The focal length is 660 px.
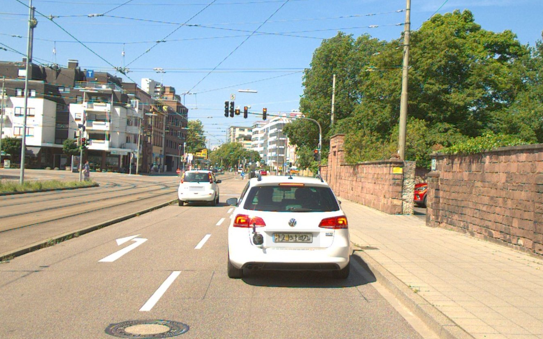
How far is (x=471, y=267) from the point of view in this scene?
32.8ft

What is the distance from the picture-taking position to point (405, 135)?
95.6ft

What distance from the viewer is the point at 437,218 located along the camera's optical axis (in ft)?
62.7

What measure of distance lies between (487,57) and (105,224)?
4379 cm

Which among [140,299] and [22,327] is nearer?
[22,327]

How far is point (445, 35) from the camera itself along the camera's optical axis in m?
47.2

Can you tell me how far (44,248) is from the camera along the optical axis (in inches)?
512

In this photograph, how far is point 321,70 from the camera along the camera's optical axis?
196ft

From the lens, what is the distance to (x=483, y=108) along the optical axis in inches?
2033

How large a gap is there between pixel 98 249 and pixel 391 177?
14403 millimetres

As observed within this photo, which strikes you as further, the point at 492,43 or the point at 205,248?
the point at 492,43

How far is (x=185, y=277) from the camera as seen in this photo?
377 inches

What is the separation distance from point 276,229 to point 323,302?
42.1 inches

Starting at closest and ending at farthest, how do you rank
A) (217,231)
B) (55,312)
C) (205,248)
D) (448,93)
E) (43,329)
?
(43,329), (55,312), (205,248), (217,231), (448,93)

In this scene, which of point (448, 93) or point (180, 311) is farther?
point (448, 93)

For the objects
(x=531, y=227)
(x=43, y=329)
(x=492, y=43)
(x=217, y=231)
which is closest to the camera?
(x=43, y=329)

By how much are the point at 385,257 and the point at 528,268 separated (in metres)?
2.27

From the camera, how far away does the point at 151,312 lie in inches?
282

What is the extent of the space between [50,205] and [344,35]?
4360 cm

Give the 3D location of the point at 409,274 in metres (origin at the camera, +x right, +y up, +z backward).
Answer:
(1.94, -1.40, -9.20)

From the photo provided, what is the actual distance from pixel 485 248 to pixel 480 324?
6.91 meters

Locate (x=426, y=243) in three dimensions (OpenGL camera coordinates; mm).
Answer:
(3218, -1457, -13569)

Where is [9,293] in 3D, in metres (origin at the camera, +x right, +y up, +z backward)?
(-3.27, -1.48, -8.25)
